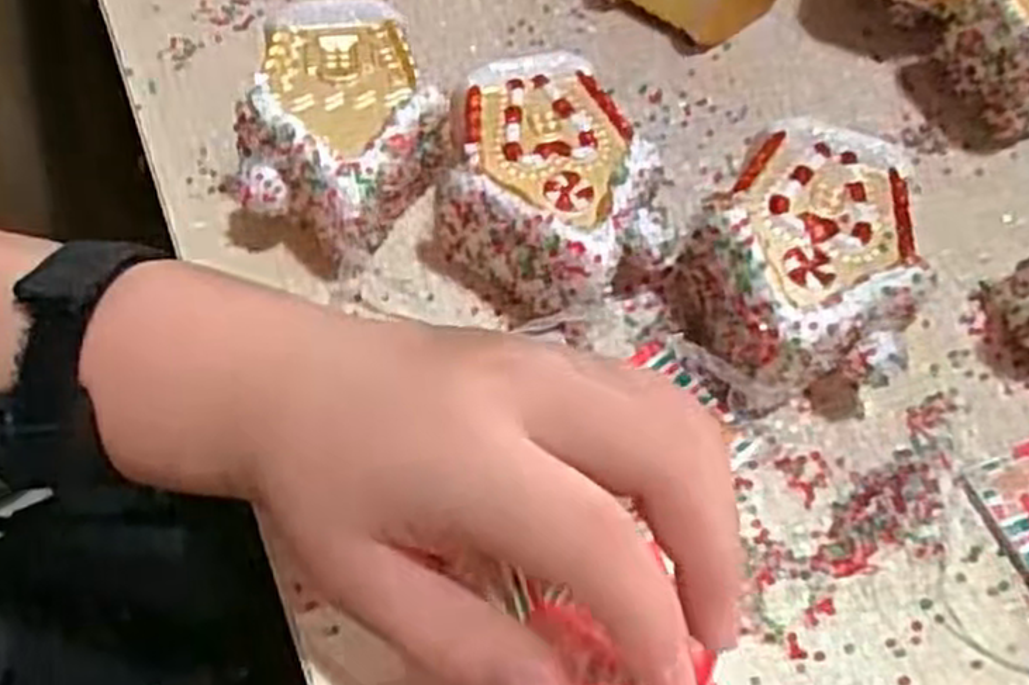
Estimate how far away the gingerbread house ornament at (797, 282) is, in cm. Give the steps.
Opposite edges: (797, 120), (797, 398)
True span ~ 8.5 cm
Span in pixels = 398 - 120 = 278 px
Focal length ~ 1050 px
Distance from the camera = focal length * true span / span in pixels = 1050 * 8.5 / 278 = 32.1 cm
